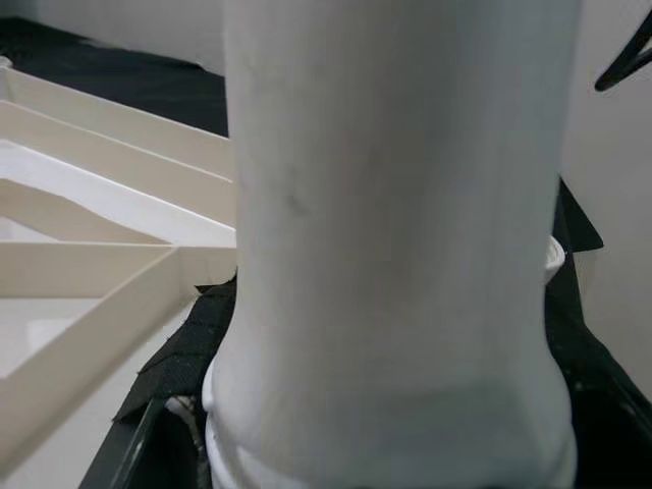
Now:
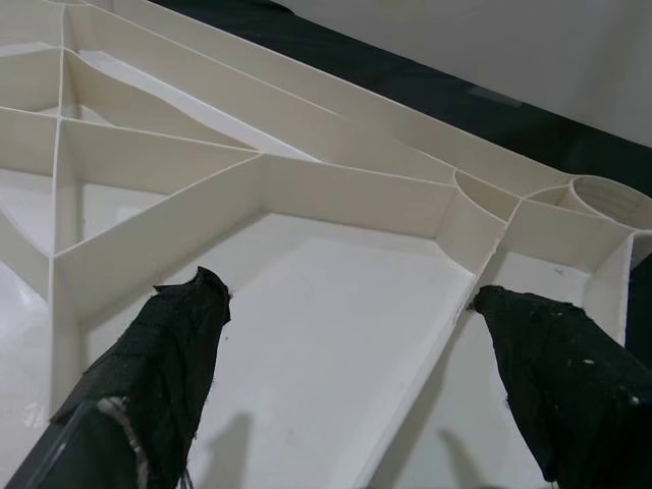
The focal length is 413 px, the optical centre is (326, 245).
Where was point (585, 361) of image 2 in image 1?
on the gripper
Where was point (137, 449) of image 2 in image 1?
on the gripper
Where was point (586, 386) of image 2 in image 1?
on the gripper
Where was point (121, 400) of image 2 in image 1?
on the gripper
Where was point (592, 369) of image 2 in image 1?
on the gripper
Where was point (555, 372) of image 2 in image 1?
on the gripper
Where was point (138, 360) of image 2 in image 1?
on the gripper
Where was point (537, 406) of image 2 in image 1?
on the gripper
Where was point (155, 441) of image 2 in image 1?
on the gripper
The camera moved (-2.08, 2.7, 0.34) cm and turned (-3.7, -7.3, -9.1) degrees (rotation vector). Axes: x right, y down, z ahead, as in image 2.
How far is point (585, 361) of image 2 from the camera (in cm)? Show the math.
In image 1: it moves with the camera, so can't triangulate
Depth by eye ≈ 6.8 cm
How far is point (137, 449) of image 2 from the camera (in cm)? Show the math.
In image 1: it moves with the camera, so can't triangulate
Depth by eye ≈ 6.2 cm
